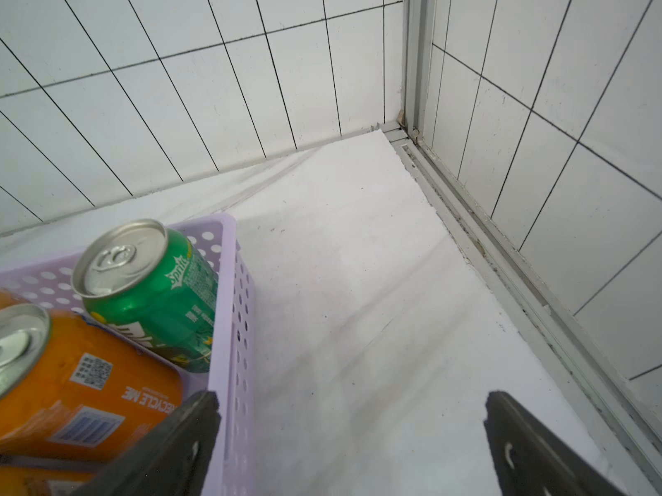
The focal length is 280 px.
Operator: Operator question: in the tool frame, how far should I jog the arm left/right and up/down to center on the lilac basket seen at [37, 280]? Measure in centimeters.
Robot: 25.7 cm left, 3.5 cm down
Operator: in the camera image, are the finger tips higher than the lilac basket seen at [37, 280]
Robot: no
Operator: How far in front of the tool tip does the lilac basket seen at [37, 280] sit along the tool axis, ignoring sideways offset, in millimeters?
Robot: about 126 mm
